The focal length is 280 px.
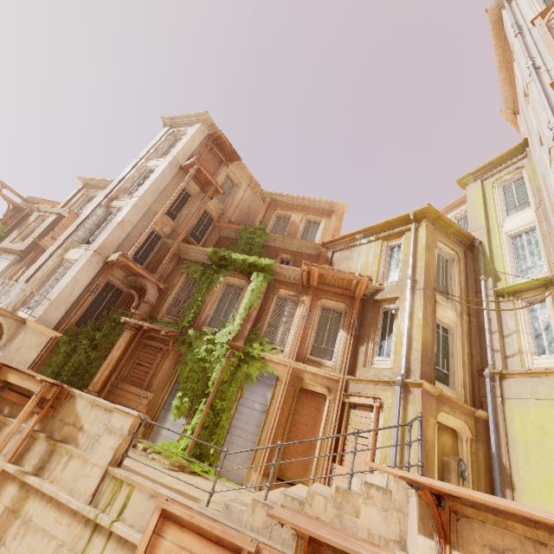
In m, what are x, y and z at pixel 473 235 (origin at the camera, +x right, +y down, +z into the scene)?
(10.32, -2.21, 14.59)

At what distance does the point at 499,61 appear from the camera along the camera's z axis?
49.6 feet

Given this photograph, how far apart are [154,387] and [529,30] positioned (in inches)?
822

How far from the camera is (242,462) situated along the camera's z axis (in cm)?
1027

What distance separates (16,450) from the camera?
614cm

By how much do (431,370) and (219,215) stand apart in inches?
630

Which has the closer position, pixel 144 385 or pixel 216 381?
pixel 216 381

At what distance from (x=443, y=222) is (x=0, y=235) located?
3152 centimetres

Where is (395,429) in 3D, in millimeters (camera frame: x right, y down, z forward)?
(3699, 4783, 8672)

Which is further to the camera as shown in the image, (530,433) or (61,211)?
(61,211)

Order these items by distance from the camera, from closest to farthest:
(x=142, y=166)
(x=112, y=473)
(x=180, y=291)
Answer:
(x=112, y=473) → (x=180, y=291) → (x=142, y=166)

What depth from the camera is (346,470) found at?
30.5ft

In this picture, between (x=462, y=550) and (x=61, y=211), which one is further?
(x=61, y=211)

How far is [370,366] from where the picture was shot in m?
11.3

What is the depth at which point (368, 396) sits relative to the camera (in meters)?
10.2

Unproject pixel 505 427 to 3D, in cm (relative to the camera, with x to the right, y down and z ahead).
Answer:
(772, 508, 938)

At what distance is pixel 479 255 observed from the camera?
44.0 feet

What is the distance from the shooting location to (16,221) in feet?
75.6

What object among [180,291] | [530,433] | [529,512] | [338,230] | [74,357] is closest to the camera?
[529,512]

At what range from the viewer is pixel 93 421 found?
6.38 meters

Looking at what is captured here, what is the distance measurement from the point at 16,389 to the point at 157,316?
679cm

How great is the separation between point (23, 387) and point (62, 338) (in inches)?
231

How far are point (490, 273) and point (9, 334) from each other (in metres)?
20.3
